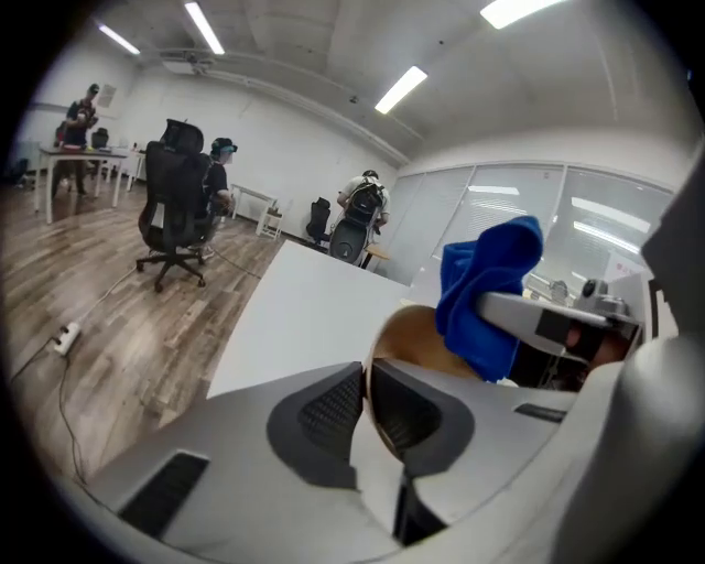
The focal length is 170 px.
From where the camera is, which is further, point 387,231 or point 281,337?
point 387,231

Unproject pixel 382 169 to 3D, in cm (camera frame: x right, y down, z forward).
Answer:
(41.9, -246.5, 338.1)

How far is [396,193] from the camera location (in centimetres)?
329.0

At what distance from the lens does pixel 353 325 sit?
0.400m

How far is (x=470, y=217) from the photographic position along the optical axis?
1641mm

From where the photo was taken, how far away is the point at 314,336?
0.991 feet

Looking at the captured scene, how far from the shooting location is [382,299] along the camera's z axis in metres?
0.668

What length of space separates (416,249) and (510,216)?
1239 mm

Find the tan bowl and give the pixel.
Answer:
(413, 336)

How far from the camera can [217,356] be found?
721 mm

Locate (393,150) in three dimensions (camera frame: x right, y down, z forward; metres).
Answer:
(0.615, -2.658, 2.953)

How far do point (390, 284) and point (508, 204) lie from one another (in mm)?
1545

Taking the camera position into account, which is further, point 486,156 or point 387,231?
point 387,231

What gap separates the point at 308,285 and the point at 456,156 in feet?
9.546

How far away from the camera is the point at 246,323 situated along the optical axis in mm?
241

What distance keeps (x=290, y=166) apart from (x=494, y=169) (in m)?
3.396

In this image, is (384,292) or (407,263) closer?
(384,292)

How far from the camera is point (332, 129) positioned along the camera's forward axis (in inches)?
107.31
